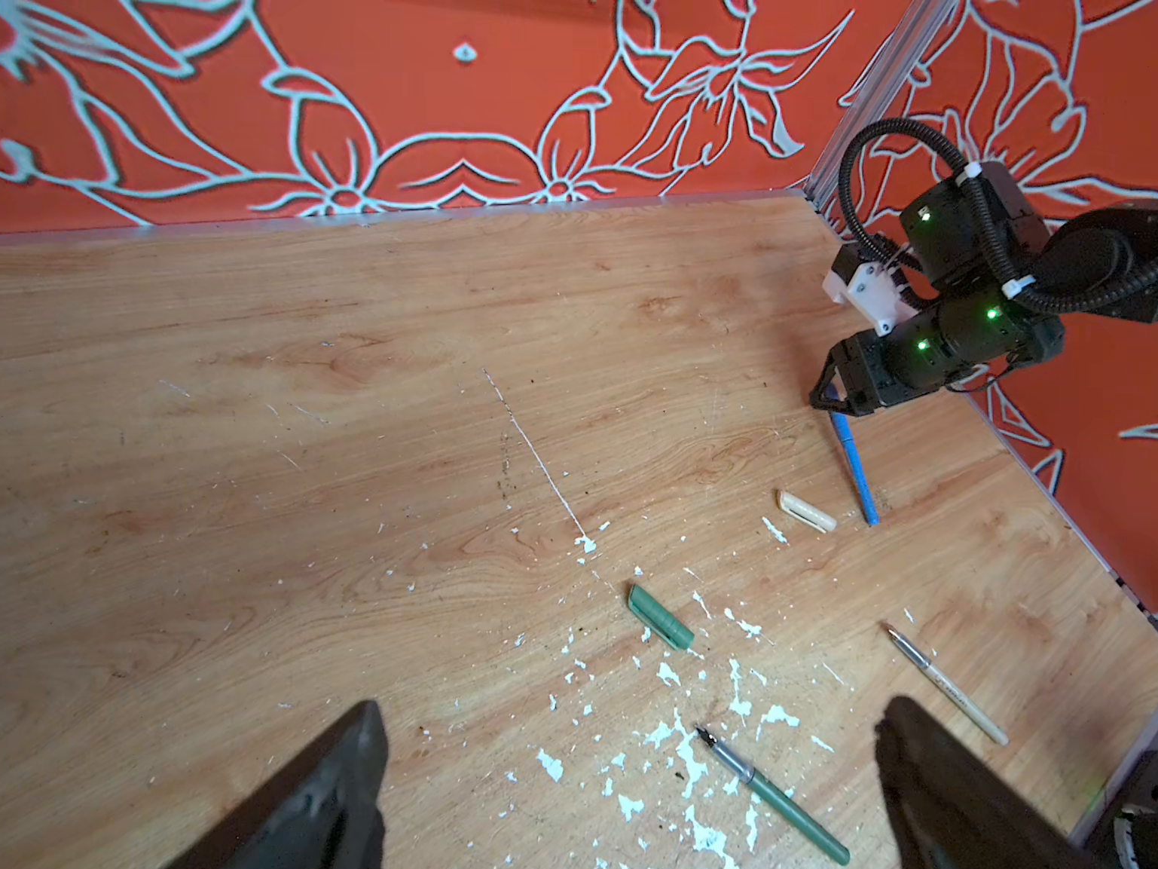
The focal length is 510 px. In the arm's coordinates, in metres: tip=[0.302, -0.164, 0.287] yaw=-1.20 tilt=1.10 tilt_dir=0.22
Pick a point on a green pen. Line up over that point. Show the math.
Green pen: pixel (774, 795)
Going straight down, the gripper lands at: (501, 791)
Gap right in the picture ~ 0.181 m
Gap up in the picture ~ -0.003 m
Picture right, in the arm's axes = (cos(yaw), sin(yaw)) = (cos(-1.20), sin(-1.20)) = (0.362, -0.932)
Picture up, in the arm's axes = (-sin(yaw), cos(yaw)) = (0.932, 0.362)
Move = gap right * picture right + gap up * picture up = 0.181 * (0.362, -0.932) + (-0.003) * (0.932, 0.362) = (0.063, -0.170) m
Goal = tip + move = (0.302, -0.164) + (0.063, -0.170) = (0.365, -0.334) m
Distance to move = sqrt(0.063**2 + (-0.170)**2) = 0.181 m
Lined up to begin with (within 0.02 m)? 0.181 >= 0.02, so no
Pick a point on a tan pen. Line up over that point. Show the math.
Tan pen: pixel (946, 685)
Going straight down, the gripper lands at: (501, 791)
Gap right in the picture ~ 0.357 m
Gap up in the picture ~ 0.068 m
Picture right, in the arm's axes = (cos(yaw), sin(yaw)) = (cos(-1.20), sin(-1.20)) = (0.362, -0.932)
Picture up, in the arm's axes = (-sin(yaw), cos(yaw)) = (0.932, 0.362)
Move = gap right * picture right + gap up * picture up = 0.357 * (0.362, -0.932) + 0.068 * (0.932, 0.362) = (0.193, -0.308) m
Goal = tip + move = (0.302, -0.164) + (0.193, -0.308) = (0.495, -0.472) m
Distance to move = sqrt(0.193**2 + (-0.308)**2) = 0.363 m
Lined up to begin with (within 0.02 m)? 0.363 >= 0.02, so no
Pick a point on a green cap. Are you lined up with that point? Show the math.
Green cap: pixel (661, 617)
Going straight down, the gripper lands at: (501, 791)
Gap right in the picture ~ 0.103 m
Gap up in the picture ~ 0.102 m
Picture right, in the arm's axes = (cos(yaw), sin(yaw)) = (cos(-1.20), sin(-1.20)) = (0.362, -0.932)
Picture up, in the arm's axes = (-sin(yaw), cos(yaw)) = (0.932, 0.362)
Move = gap right * picture right + gap up * picture up = 0.103 * (0.362, -0.932) + 0.102 * (0.932, 0.362) = (0.132, -0.059) m
Goal = tip + move = (0.302, -0.164) + (0.132, -0.059) = (0.434, -0.223) m
Distance to move = sqrt(0.132**2 + (-0.059)**2) = 0.145 m
Lined up (within 0.02 m)? 0.145 >= 0.02, so no
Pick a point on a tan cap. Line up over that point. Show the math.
Tan cap: pixel (807, 510)
Going straight down, the gripper lands at: (501, 791)
Gap right in the picture ~ 0.251 m
Gap up in the picture ~ 0.203 m
Picture right, in the arm's axes = (cos(yaw), sin(yaw)) = (cos(-1.20), sin(-1.20)) = (0.362, -0.932)
Picture up, in the arm's axes = (-sin(yaw), cos(yaw)) = (0.932, 0.362)
Move = gap right * picture right + gap up * picture up = 0.251 * (0.362, -0.932) + 0.203 * (0.932, 0.362) = (0.280, -0.160) m
Goal = tip + move = (0.302, -0.164) + (0.280, -0.160) = (0.582, -0.324) m
Distance to move = sqrt(0.280**2 + (-0.160)**2) = 0.322 m
Lined up to begin with (within 0.02 m)? 0.322 >= 0.02, so no
